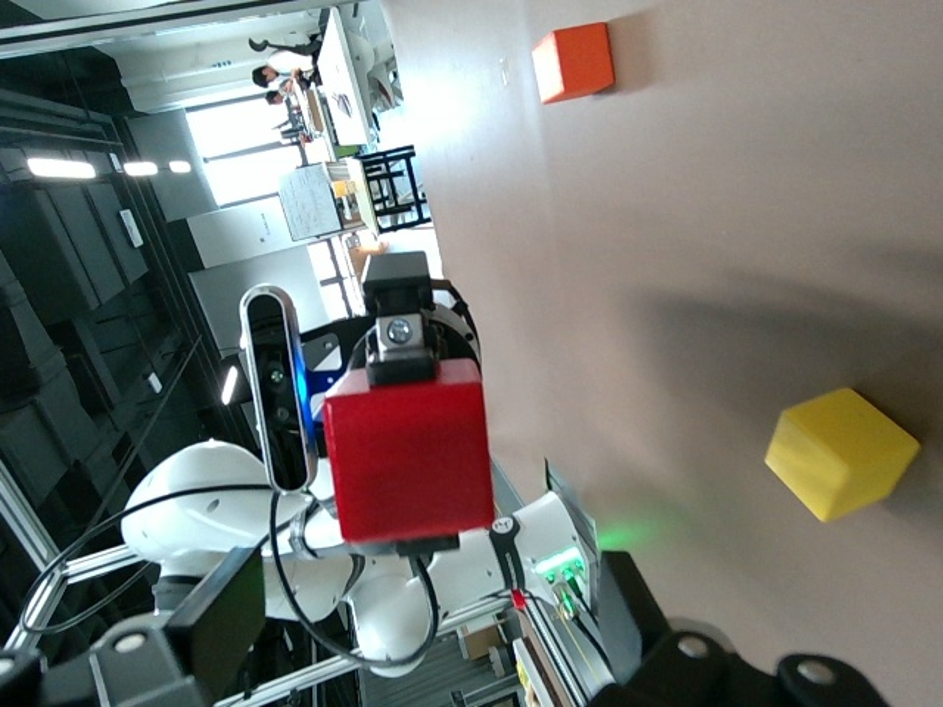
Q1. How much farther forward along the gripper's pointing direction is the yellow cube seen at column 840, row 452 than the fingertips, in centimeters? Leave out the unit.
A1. 13.5

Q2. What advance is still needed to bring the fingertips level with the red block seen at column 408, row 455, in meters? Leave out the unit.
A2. 0.092

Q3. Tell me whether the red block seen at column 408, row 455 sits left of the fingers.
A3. Yes.

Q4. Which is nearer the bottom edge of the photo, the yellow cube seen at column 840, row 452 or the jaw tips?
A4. The jaw tips.

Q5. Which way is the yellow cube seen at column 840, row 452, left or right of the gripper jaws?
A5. right

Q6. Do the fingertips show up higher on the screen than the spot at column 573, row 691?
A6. Yes.

